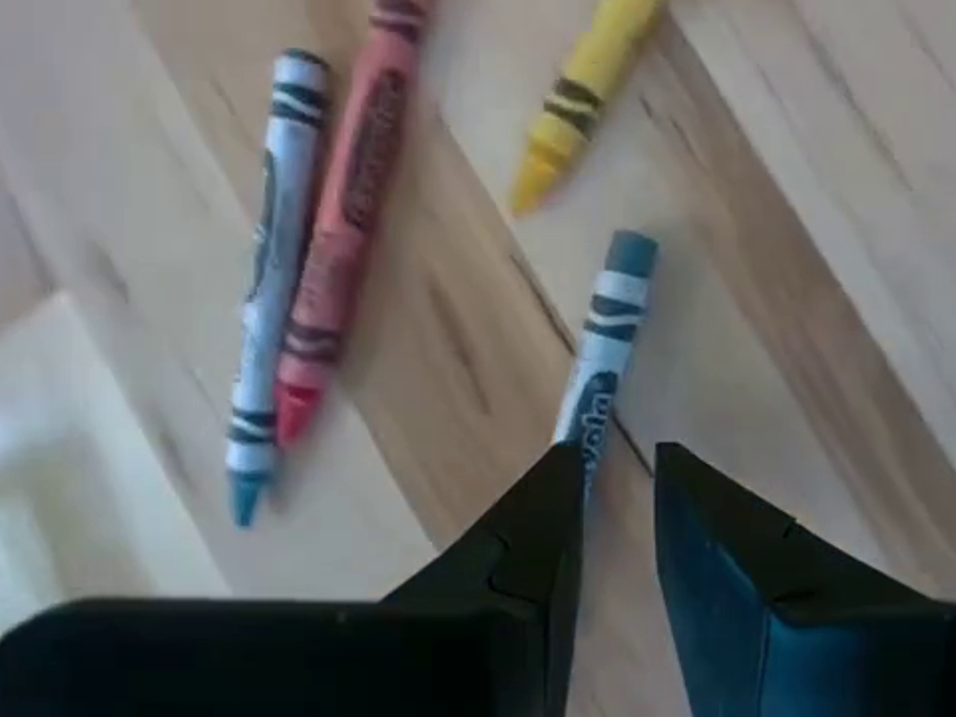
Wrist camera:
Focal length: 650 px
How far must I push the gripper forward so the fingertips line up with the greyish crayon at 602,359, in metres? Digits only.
0.007
